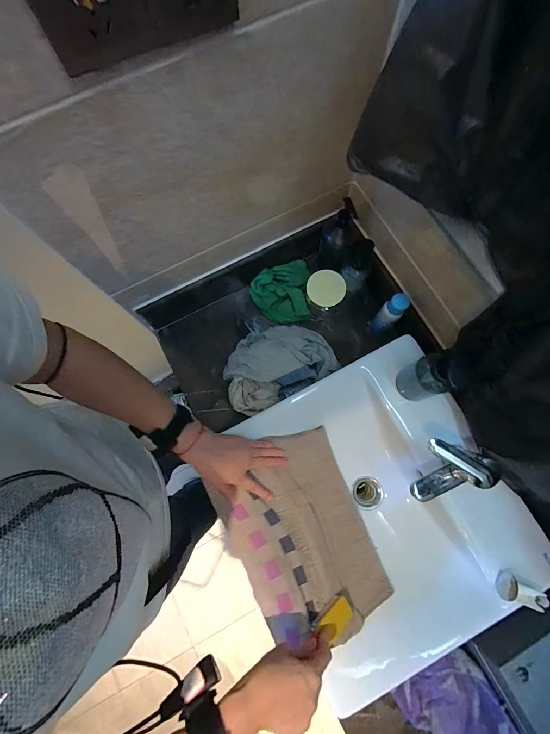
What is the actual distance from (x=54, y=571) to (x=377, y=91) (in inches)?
19.51

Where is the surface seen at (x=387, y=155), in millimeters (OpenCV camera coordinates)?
(125, -235, 350)

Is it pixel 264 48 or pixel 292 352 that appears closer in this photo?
pixel 264 48

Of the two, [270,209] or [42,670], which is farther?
[270,209]

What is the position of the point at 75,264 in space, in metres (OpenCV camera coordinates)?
(-0.311, -0.160, 0.492)

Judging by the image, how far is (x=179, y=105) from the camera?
36.5 cm

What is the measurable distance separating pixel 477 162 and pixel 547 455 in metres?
0.377

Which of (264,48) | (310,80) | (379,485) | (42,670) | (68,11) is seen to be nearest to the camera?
(42,670)

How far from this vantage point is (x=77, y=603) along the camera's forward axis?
216mm

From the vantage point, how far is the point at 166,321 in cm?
74.2

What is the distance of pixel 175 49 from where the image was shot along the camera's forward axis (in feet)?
1.027

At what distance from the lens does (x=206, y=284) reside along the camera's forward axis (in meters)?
0.705

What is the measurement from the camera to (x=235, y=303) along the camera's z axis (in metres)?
0.770

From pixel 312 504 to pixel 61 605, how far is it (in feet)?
1.497

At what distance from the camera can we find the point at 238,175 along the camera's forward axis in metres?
0.495

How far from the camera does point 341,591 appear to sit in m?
0.539

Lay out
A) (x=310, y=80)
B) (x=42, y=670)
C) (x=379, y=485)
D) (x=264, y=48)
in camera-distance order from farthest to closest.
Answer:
1. (x=379, y=485)
2. (x=310, y=80)
3. (x=264, y=48)
4. (x=42, y=670)

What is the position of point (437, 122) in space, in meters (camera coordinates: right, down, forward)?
(0.164, -0.246, 0.317)

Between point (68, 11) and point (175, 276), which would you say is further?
point (175, 276)

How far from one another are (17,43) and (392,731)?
1077 mm

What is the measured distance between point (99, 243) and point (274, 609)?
62.6 cm

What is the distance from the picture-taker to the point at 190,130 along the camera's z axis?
397 millimetres

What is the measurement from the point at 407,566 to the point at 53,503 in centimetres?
59.4
